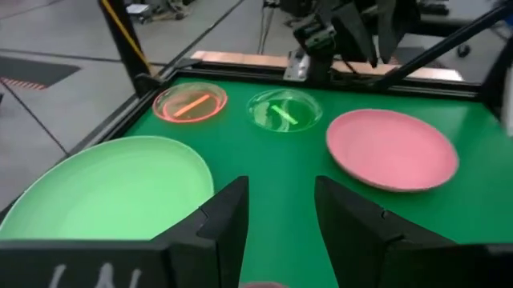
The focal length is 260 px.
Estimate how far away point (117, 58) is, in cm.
287.2
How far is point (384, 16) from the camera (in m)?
0.27
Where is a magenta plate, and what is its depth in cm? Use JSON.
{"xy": [389, 148], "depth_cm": 44.7}
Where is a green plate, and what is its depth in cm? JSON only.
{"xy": [122, 191], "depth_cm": 37.9}
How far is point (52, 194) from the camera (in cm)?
35.2
